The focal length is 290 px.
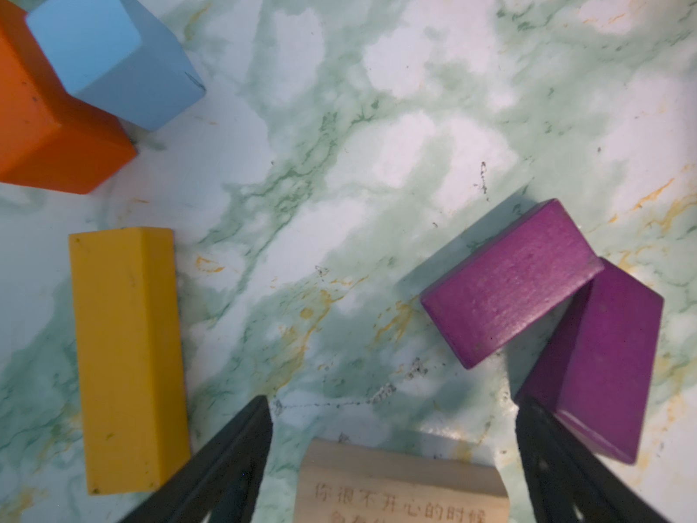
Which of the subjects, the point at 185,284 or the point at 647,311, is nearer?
the point at 647,311

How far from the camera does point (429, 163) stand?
113mm

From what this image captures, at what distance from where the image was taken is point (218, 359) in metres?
0.133

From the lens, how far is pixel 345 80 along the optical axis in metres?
0.118

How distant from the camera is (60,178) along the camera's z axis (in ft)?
0.409

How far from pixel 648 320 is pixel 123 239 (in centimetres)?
19.4

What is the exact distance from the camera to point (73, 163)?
0.122 metres

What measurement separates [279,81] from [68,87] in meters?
0.066

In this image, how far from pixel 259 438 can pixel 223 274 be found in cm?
6.2

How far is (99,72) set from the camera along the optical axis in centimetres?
10.2

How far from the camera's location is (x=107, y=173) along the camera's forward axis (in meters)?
0.134

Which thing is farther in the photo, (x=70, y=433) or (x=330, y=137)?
(x=70, y=433)

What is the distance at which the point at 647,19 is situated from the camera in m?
0.095

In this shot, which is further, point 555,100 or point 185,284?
point 185,284

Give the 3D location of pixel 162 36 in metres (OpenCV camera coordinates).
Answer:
(-0.068, -0.078, 0.114)

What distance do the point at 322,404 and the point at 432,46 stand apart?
0.144 meters

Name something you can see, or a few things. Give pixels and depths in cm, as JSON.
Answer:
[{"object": "engraved tan block", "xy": [403, 483], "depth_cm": 10.7}, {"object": "yellow bar", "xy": [127, 357], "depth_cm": 12.1}, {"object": "purple bar", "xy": [512, 286], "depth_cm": 9.7}, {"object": "purple brick", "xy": [592, 357], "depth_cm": 9.1}]

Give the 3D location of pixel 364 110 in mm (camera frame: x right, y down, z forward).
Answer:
(7, -58, 117)
